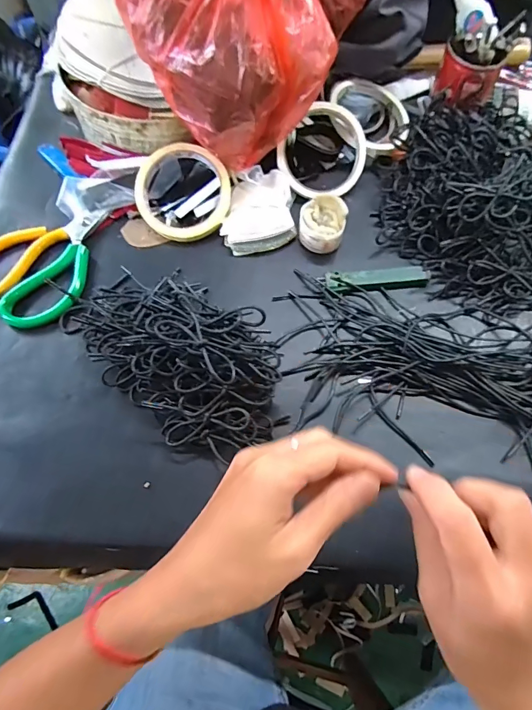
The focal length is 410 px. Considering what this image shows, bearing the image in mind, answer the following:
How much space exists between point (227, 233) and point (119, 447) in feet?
0.76

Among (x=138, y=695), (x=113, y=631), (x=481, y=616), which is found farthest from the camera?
(x=138, y=695)

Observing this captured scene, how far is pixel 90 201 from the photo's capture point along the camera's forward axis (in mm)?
435

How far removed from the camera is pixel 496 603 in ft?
0.52

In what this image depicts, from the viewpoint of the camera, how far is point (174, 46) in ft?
1.21

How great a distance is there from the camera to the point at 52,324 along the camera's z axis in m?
0.40

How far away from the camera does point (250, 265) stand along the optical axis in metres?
0.43

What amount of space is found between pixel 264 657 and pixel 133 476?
9.84 inches

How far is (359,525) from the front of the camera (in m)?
0.30

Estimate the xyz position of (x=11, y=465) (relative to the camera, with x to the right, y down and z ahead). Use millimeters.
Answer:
(-205, 92, 336)

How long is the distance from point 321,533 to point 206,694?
0.28 metres

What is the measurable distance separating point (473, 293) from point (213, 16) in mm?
319

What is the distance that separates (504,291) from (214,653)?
444mm

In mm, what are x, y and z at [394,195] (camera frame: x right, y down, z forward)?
(137, -166, 446)

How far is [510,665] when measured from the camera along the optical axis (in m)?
0.17

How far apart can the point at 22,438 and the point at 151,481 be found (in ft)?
0.38

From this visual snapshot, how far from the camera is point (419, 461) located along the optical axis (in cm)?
32.1

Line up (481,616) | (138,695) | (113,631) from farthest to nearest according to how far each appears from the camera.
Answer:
1. (138,695)
2. (113,631)
3. (481,616)

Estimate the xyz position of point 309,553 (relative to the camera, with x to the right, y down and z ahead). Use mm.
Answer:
(21, 97, 188)

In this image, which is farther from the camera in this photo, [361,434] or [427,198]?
[427,198]

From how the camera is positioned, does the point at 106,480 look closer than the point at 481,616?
No

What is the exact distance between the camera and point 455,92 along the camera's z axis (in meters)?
0.46
